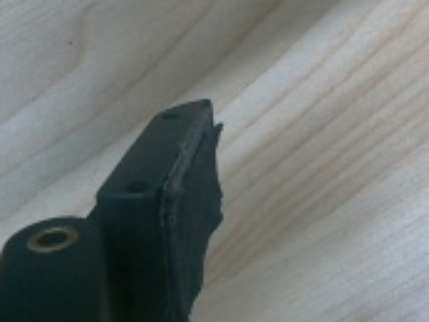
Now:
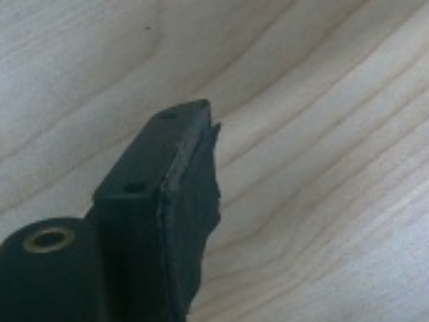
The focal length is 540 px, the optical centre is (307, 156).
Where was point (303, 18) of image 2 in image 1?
[215, 27]
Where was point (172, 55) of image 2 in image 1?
[93, 67]
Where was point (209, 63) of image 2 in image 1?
[127, 72]
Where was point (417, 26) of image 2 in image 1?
[325, 29]
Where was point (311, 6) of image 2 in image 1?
[222, 15]
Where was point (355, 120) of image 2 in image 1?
[267, 120]
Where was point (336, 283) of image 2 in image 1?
[253, 277]
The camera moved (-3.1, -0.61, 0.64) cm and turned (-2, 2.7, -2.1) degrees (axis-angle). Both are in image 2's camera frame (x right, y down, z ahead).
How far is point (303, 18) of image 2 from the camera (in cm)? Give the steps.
In image 1: (215, 27)
Lens distortion: small
With the camera's turn undone = (215, 27) rotated by (2, -2.7, 2.1) degrees = (193, 2)
Disparity in x = 193 - 303 = -110 px
Pixels from centre = 193 - 307 = -114 px
Depth = (focal length · move right - pixels from centre · move ahead) / disparity = (540 · (-3.1) - (-114) · 0.64) / (-110) = (-1674 - (-72.96)) / (-110) = -1601.04 / (-110) = 14.6 cm
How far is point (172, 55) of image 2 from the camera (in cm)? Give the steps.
In image 1: (93, 67)
Lens distortion: small
With the camera's turn undone = (93, 67) rotated by (2, -2.7, 2.1) degrees = (65, 37)
Disparity in x = 65 - 172 = -107 px
Pixels from centre = 65 - 307 = -242 px
Depth = (focal length · move right - pixels from centre · move ahead) / disparity = (540 · (-3.1) - (-242) · 0.64) / (-107) = (-1674 - (-154.88)) / (-107) = -1519.12 / (-107) = 14.2 cm
